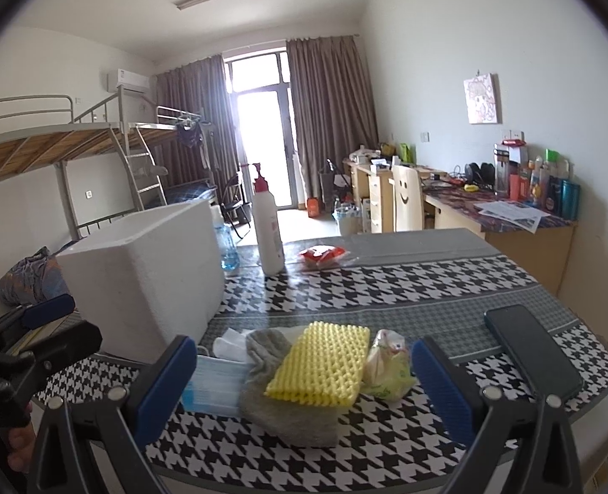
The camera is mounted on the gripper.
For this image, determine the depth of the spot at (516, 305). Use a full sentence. The spot at (516, 305) sits 263mm from the camera.
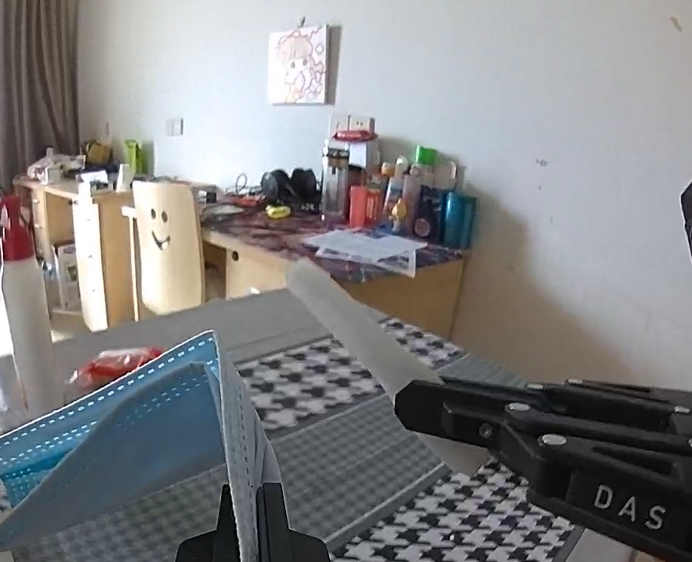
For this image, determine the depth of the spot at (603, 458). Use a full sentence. The spot at (603, 458) sits 98mm from the camera.
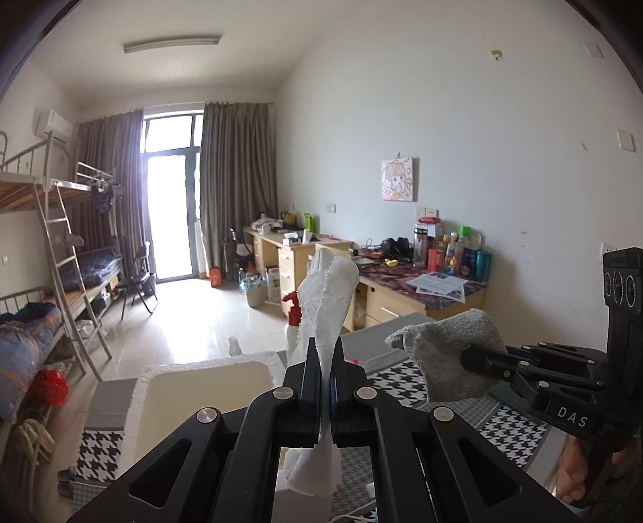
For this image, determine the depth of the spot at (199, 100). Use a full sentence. The spot at (199, 100) sits 2675mm from the camera.
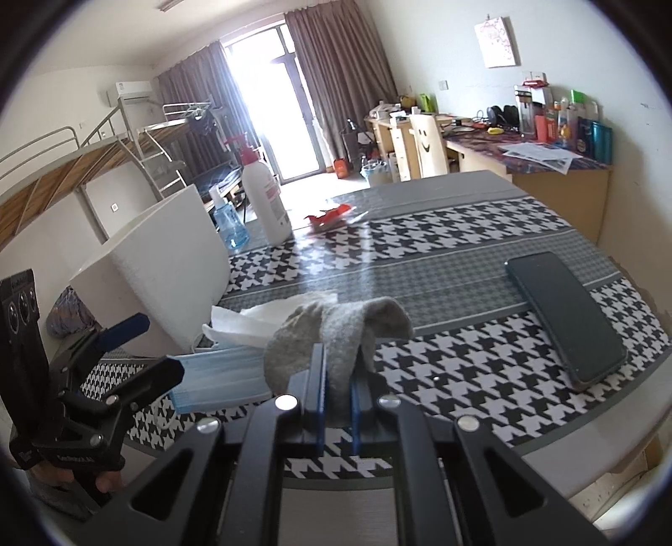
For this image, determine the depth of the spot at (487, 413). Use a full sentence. The spot at (487, 413) sits 146mm from the camera.
